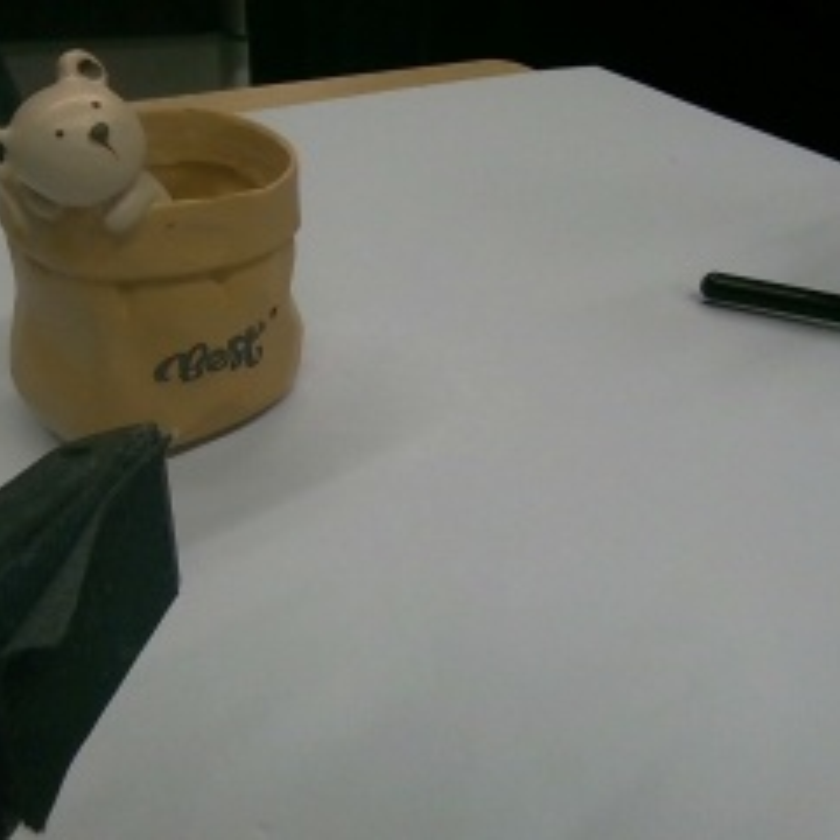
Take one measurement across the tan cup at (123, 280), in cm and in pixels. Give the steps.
True size ≈ 7.0 cm
Edge pixels: (20, 287), (292, 270)
Size in the image = √((292 - 20)² + (287 - 270)²) = 273 px
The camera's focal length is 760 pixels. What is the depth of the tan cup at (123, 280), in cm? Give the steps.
Depth = focal length × true size / size in the image = 760 × 7.0 / 273 = 19.5 cm
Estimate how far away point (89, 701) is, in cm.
7.3
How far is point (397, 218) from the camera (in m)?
0.369
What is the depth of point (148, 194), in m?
0.177
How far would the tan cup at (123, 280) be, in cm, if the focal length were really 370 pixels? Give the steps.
Depth = focal length × true size / size in the image = 370 × 7.0 / 273 = 9.5 cm
